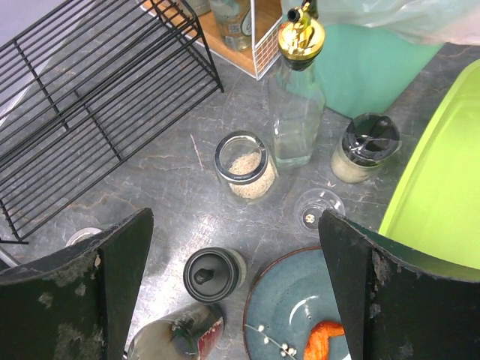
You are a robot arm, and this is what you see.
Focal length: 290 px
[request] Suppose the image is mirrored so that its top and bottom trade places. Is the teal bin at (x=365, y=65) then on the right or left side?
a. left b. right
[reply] b
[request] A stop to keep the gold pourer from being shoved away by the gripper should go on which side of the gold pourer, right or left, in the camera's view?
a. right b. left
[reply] a
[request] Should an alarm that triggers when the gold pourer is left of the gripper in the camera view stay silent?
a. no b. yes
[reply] b
